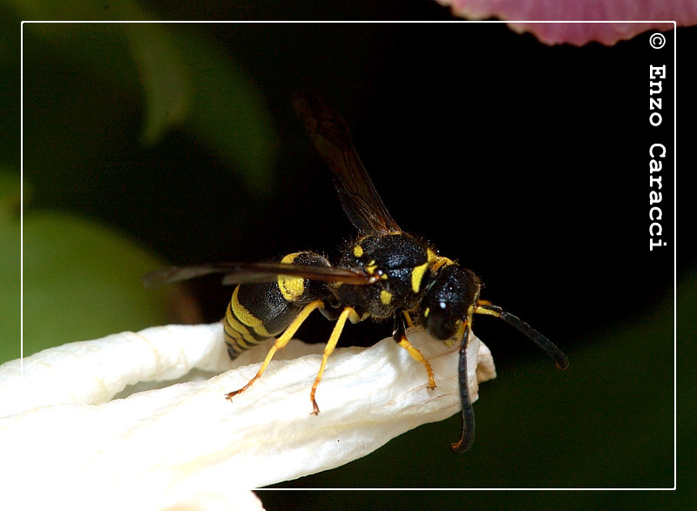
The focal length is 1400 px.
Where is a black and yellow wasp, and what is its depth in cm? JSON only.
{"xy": [355, 279], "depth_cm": 5.3}
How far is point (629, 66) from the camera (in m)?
0.06
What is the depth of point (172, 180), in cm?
6.0
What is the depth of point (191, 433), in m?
0.05
